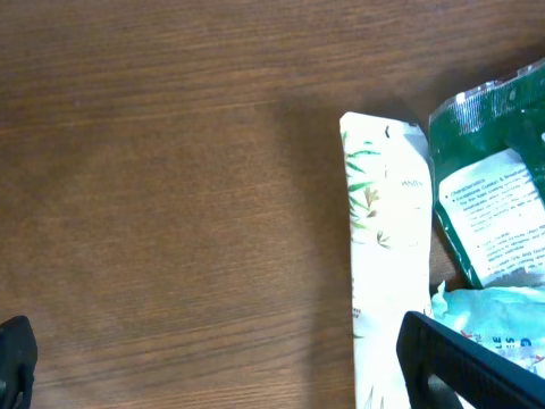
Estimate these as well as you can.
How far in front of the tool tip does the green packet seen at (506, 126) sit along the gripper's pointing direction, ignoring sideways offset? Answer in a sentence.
The axial distance from the jaws to the green packet seen at (506, 126) is 15.1 centimeters.
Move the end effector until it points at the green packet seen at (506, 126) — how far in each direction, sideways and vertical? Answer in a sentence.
Lining the jaws up with the green packet seen at (506, 126) requires a translation of 17.6 centimeters to the right and 1.7 centimeters up.
